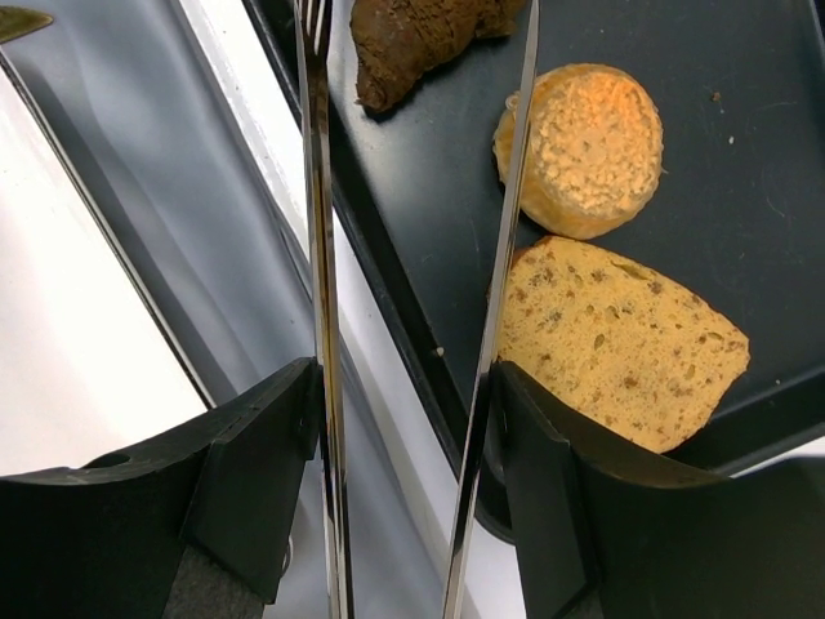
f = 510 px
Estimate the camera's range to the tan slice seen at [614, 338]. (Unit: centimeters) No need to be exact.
I'd say 21 cm.
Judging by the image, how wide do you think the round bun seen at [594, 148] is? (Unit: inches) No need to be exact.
It measures about 2 in.
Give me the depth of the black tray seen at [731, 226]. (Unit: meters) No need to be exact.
0.23 m from the camera.
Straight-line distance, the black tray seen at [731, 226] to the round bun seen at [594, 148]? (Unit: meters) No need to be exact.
Roughly 0.09 m in a straight line.
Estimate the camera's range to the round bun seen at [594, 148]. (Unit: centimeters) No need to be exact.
19 cm.
